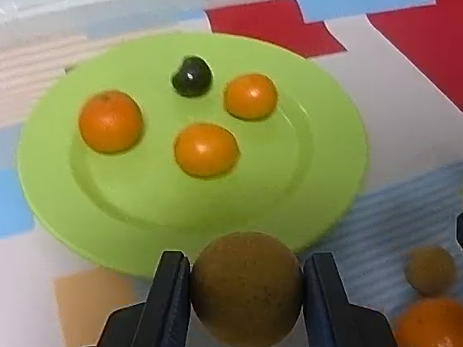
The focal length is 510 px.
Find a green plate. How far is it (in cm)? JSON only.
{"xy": [317, 189], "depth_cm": 28.7}
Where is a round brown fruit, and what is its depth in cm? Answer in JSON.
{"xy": [246, 291], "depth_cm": 10.9}
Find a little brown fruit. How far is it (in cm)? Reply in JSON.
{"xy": [429, 268], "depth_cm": 24.1}
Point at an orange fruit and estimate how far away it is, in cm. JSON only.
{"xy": [437, 329], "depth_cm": 20.1}
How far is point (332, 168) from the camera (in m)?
0.299
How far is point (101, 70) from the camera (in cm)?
36.0
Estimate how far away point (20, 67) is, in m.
0.373
